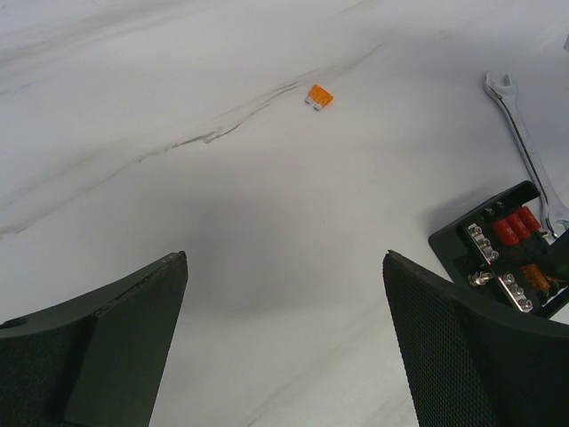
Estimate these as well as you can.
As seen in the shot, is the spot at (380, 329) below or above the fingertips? below
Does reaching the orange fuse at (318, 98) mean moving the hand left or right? right
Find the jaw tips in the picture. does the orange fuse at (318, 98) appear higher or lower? higher
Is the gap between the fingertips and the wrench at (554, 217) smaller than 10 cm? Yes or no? no
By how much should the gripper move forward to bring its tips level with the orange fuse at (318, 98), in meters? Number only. 0.175
